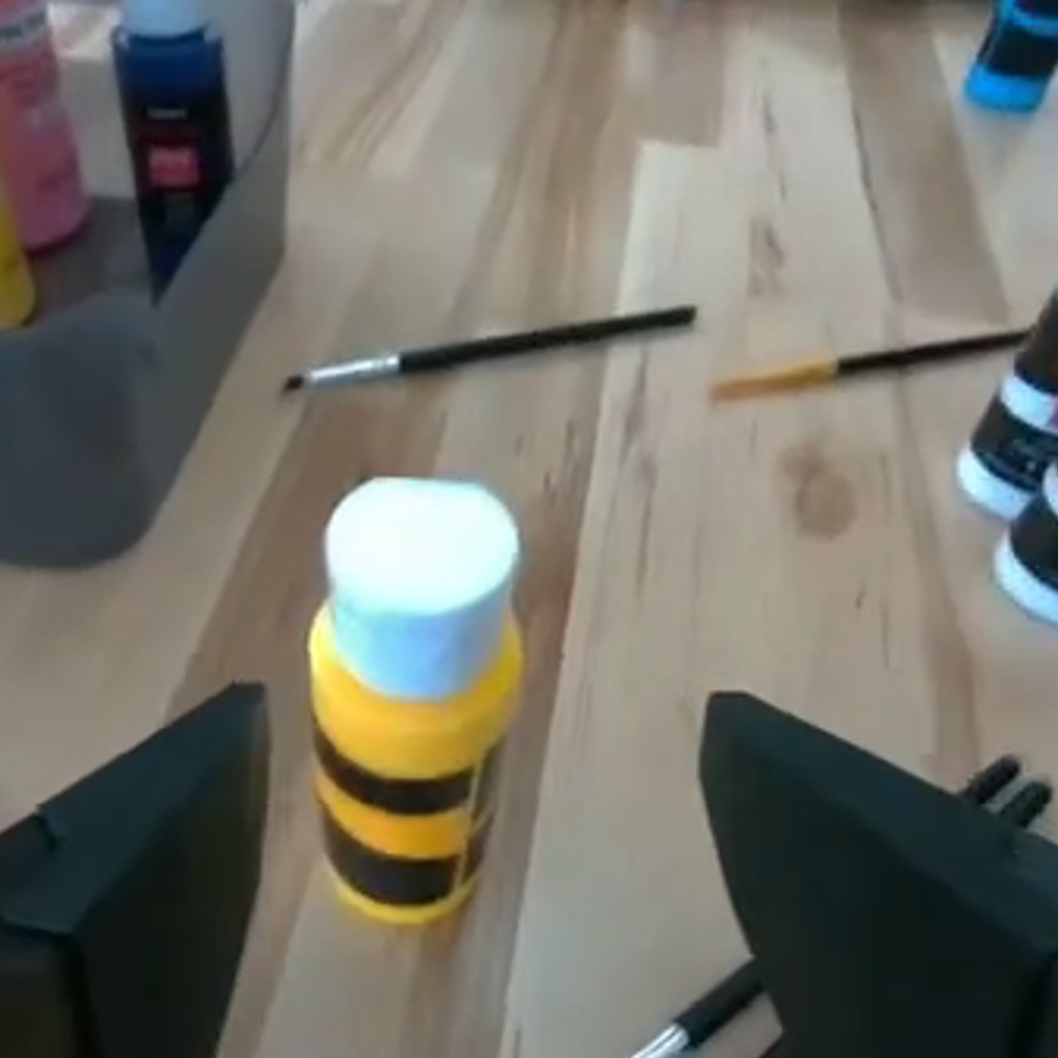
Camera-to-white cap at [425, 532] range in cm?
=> 14.4 cm
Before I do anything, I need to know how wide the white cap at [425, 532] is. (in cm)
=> 2.5 cm
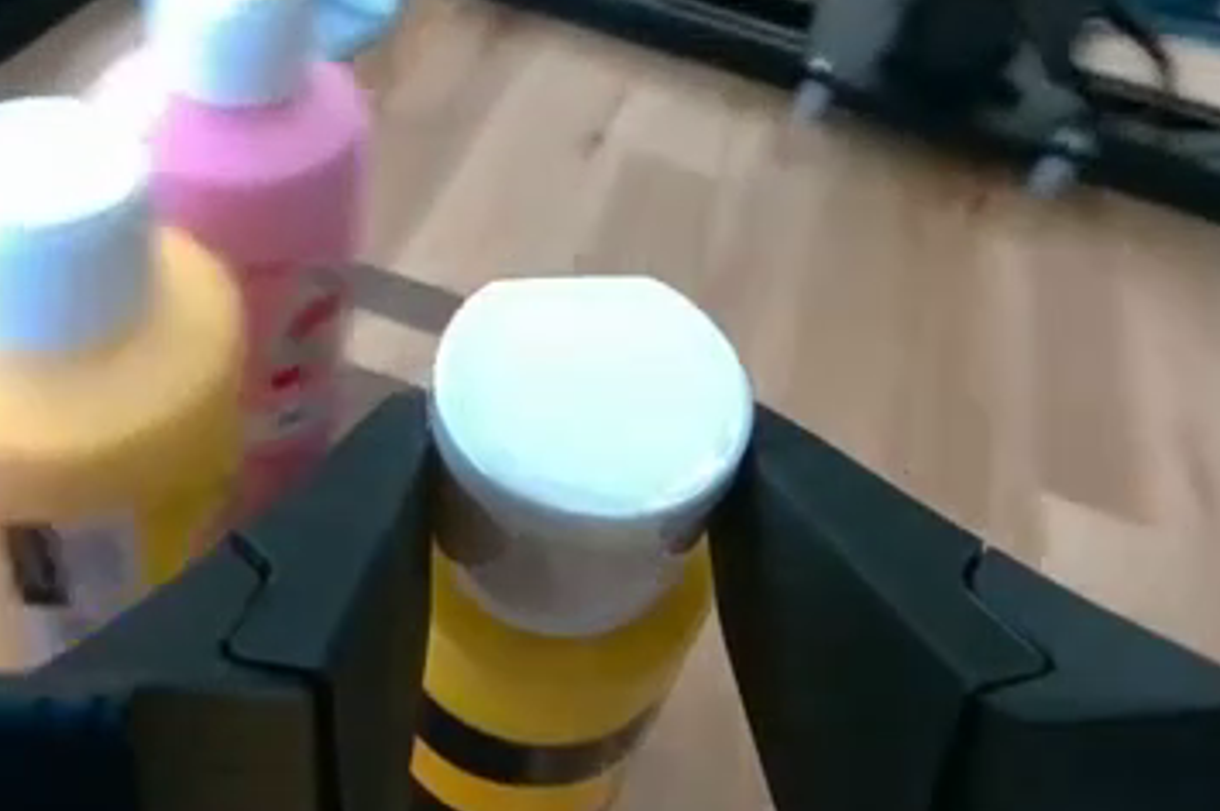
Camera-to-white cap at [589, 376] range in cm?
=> 9.6 cm
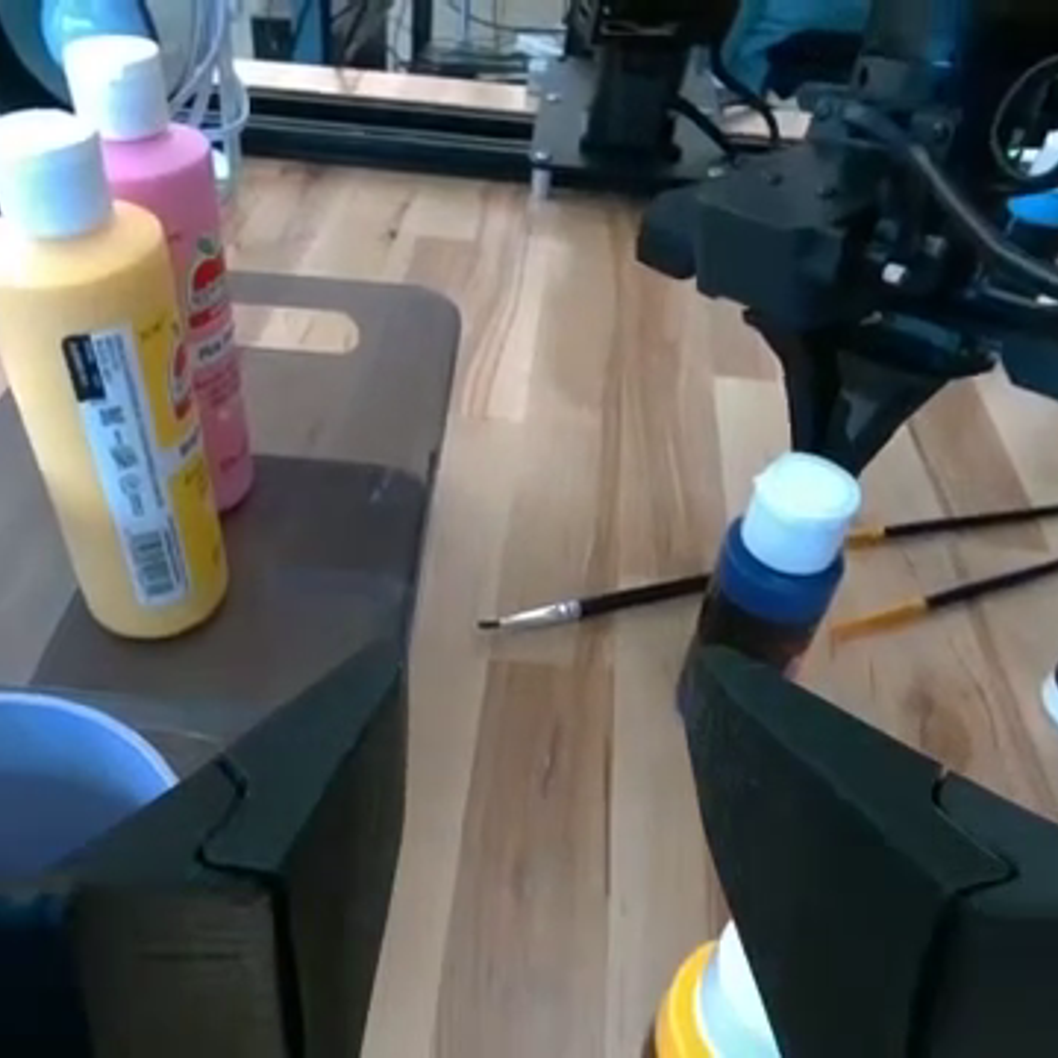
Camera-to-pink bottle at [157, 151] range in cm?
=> 28.7 cm
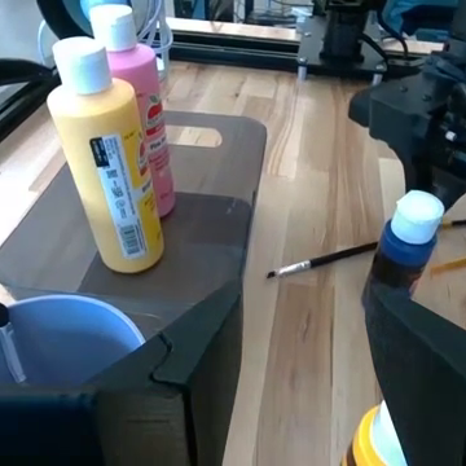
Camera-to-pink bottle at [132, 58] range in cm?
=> 28.3 cm
